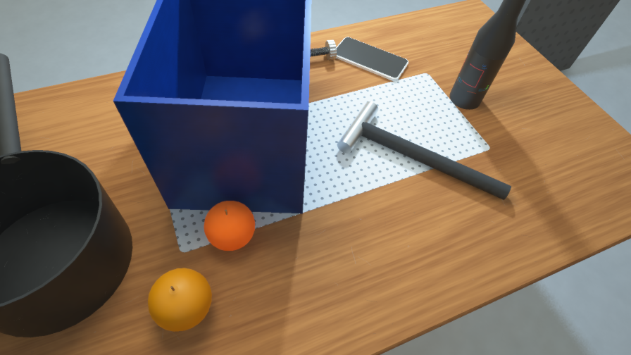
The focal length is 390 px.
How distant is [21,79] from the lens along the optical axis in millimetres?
1792

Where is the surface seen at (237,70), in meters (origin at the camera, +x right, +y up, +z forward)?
(-0.146, 0.202, 0.727)

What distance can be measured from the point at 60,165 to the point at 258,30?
1.201 feet

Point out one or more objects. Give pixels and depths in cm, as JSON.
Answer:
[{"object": "phone", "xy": [371, 58], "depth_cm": 78.7}, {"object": "hammer", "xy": [416, 153], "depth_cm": 63.4}, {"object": "bolt", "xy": [326, 51], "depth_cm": 77.0}]

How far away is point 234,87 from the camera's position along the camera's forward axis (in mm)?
725

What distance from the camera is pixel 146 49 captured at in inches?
17.81

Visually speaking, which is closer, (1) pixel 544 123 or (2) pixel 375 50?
(1) pixel 544 123

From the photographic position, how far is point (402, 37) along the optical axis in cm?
84.7

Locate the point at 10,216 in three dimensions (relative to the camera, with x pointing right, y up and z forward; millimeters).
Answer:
(-423, -54, 535)

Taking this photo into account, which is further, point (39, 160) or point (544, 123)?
point (544, 123)

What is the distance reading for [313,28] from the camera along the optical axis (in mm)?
2137

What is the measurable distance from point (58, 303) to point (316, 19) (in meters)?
2.064

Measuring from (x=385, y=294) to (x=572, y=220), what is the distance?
1.083 feet

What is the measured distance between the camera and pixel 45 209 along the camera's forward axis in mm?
559

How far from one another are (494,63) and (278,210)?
0.430m

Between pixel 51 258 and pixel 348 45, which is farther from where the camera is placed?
pixel 348 45

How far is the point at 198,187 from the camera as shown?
0.527 meters

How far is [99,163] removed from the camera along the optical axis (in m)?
0.615
